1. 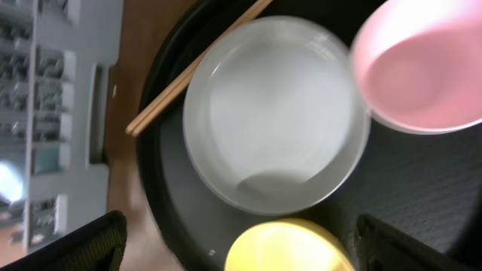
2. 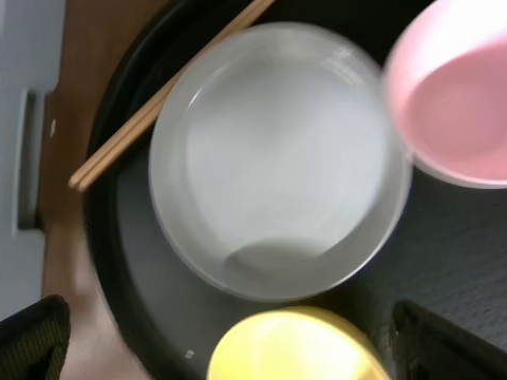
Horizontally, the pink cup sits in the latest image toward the right.
